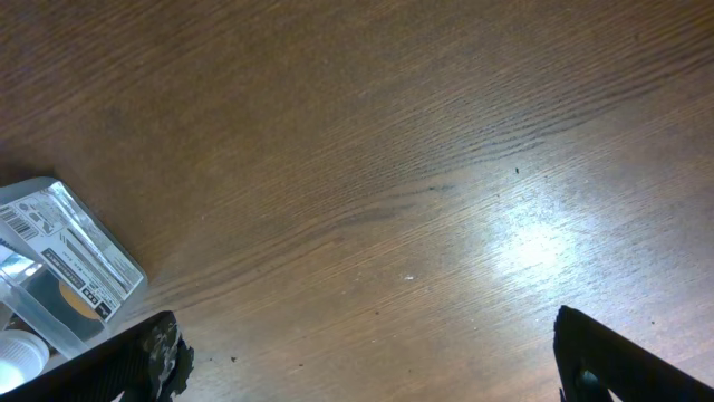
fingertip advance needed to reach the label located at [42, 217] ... 129mm
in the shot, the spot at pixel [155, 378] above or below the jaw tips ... below
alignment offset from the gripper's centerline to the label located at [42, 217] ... left 198mm, down 33mm
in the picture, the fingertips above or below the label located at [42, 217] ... below
